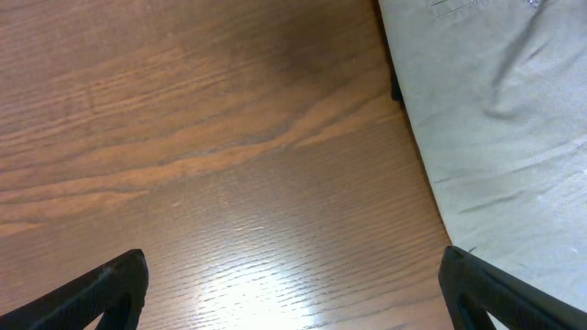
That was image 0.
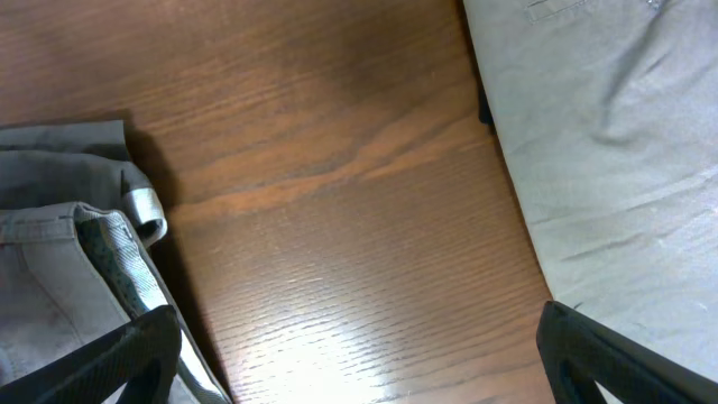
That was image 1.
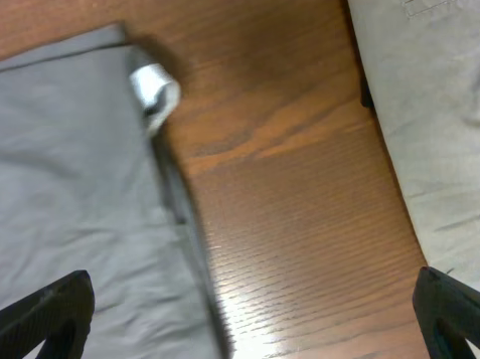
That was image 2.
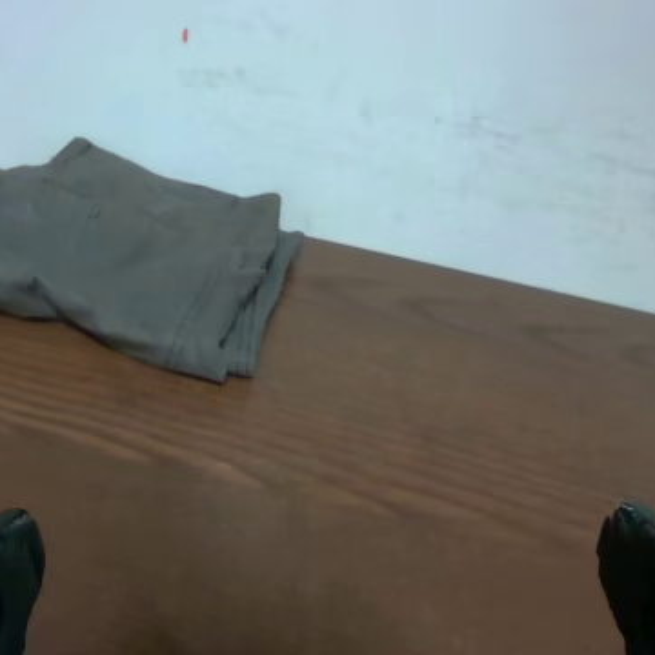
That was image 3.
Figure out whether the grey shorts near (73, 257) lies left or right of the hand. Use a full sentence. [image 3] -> With respect to the fingers, the grey shorts near (73, 257) are located on the left.
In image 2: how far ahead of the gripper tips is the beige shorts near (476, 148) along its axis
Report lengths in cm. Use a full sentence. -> The forward offset of the beige shorts near (476, 148) from the gripper's fingertips along the gripper's pointing direction is 14.7 cm.
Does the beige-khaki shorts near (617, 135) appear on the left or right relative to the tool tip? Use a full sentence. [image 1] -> Compared with the jaws, the beige-khaki shorts near (617, 135) are off to the right.
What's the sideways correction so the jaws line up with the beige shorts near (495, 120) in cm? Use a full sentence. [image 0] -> For the fingers to line up with the beige shorts near (495, 120), the hand should shift 15.8 cm right.
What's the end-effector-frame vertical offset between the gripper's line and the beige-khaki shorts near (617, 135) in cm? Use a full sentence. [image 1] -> The up/down move of the end effector in its own frame that lines it up with the beige-khaki shorts near (617, 135) is 1.4 cm up.
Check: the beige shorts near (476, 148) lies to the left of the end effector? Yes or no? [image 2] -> no
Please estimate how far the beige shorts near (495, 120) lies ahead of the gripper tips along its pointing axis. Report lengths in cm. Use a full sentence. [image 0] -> The forward distance from the fingertips along the gripper's axis to the beige shorts near (495, 120) is 15.1 cm.
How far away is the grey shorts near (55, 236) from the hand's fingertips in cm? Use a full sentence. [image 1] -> From the end effector fingertips to the grey shorts near (55, 236) it is 22.5 cm.
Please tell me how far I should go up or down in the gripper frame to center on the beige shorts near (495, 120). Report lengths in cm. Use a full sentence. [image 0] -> On the wrist cam picture, the beige shorts near (495, 120) are away from where the fingers aim, vertically, by 0.7 cm up.
